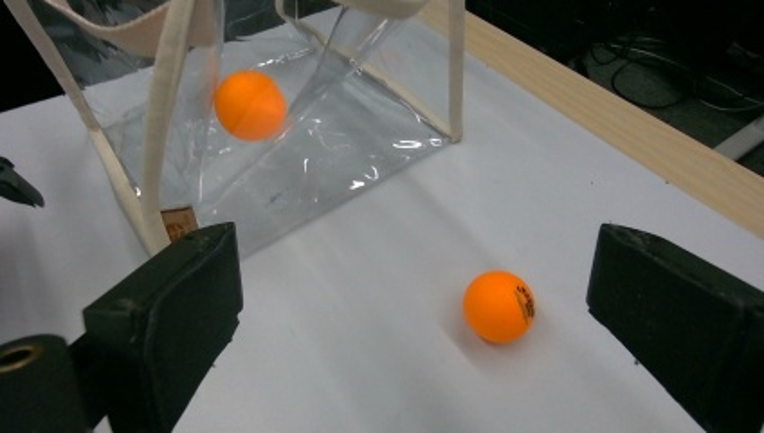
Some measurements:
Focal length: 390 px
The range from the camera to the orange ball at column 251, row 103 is 21.4 centimetres.
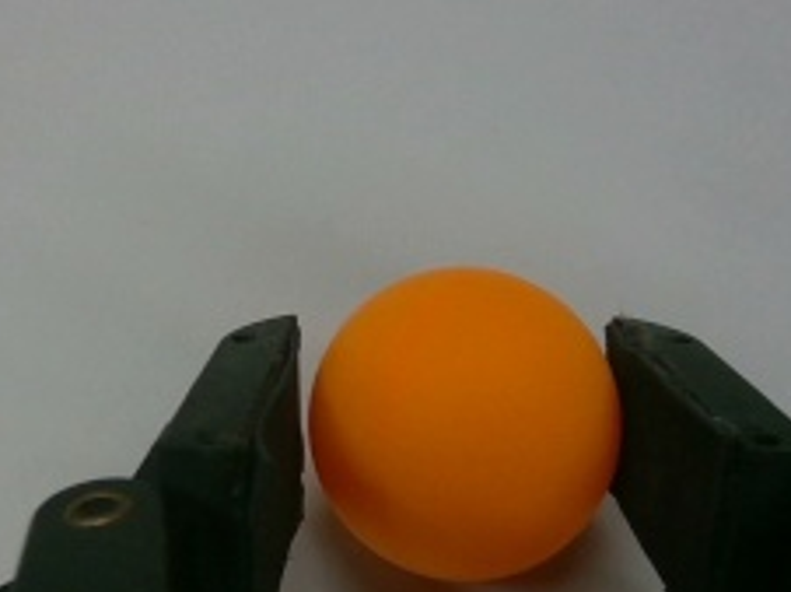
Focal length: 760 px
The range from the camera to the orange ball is 8.1 centimetres.
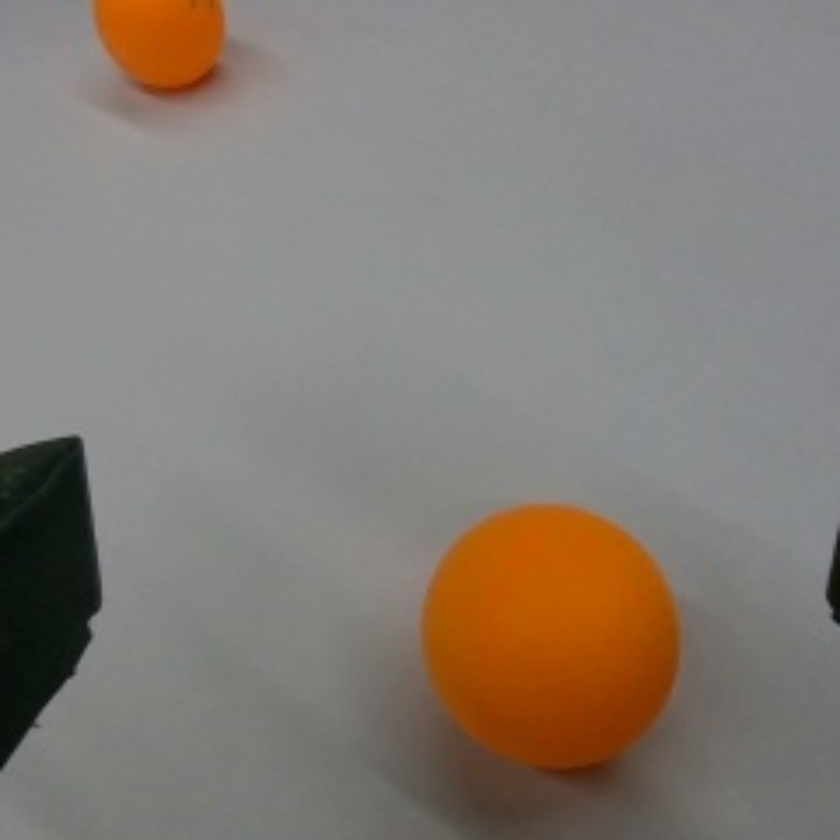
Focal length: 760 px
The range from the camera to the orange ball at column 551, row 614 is 10.6 centimetres.
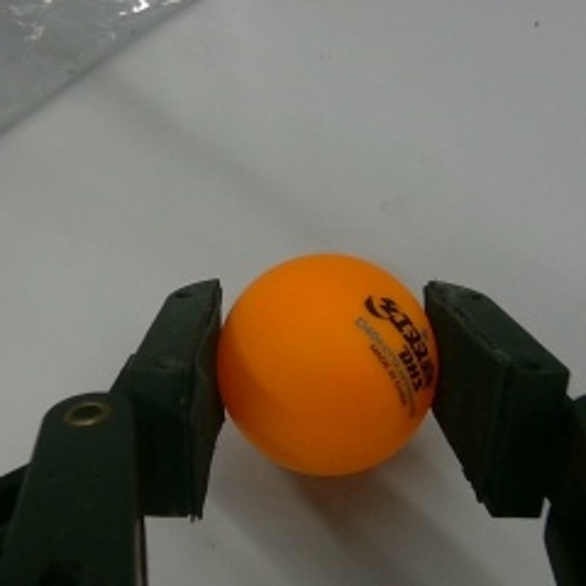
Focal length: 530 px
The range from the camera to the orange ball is 7.0 centimetres.
